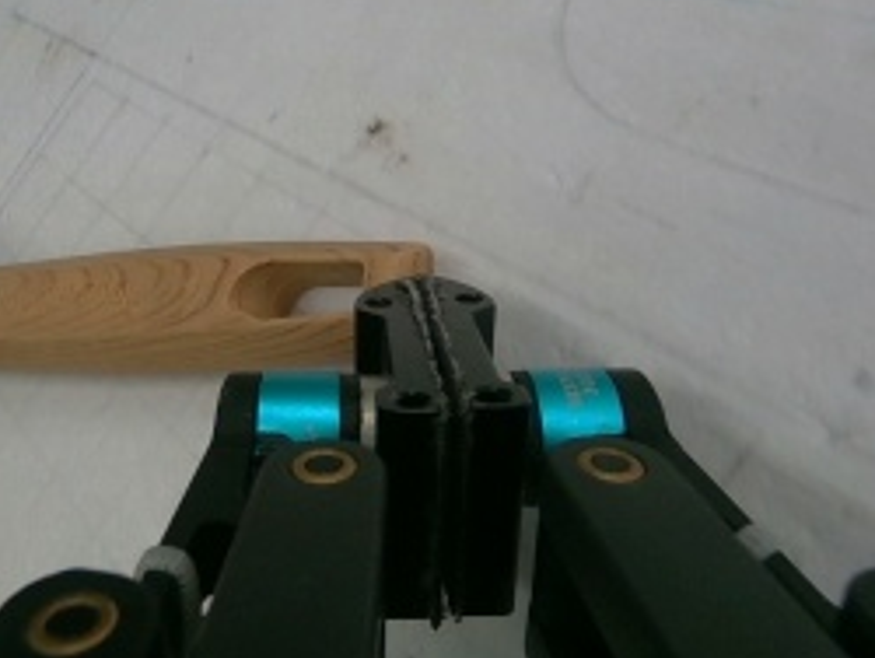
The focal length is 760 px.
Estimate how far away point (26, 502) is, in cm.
15.1
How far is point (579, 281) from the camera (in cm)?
10.6
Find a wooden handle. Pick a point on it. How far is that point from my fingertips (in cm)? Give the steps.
Where the fingertips would meet: pixel (398, 358), depth ≈ 11.2 cm
Wooden handle: pixel (166, 309), depth ≈ 12.2 cm
Forward = object depth − fingertip depth = 12.2 − 11.2 = 1.0 cm
Right of the fingertips ≈ -3.6 cm
Down from the fingertips ≈ -0.7 cm
Total distance = √(forward² + right² + down²) = √(1.0² + (-3.6)² + (-0.7)²) = 3.8 cm
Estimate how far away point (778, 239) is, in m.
0.094
